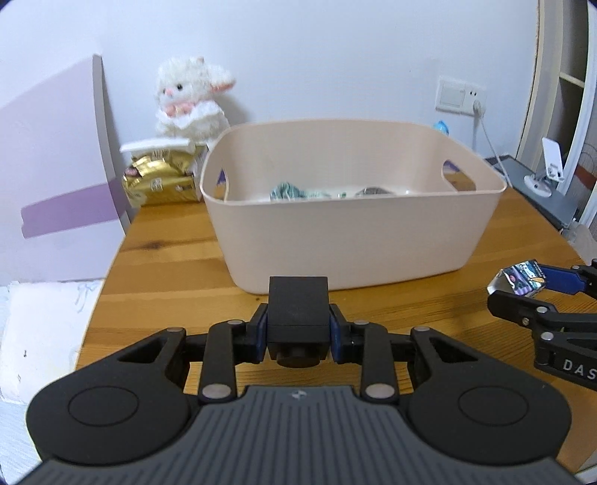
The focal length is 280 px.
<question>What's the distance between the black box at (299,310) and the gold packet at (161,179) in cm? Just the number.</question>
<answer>37.3</answer>
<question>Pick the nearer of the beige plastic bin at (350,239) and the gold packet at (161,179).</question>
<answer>beige plastic bin</answer>
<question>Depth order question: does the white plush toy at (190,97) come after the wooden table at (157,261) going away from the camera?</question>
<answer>yes</answer>
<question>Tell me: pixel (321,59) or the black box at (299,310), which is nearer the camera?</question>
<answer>black box at (299,310)</answer>
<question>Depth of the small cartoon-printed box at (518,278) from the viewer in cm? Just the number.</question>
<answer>15.1</answer>
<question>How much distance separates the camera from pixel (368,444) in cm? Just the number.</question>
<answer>4.3</answer>
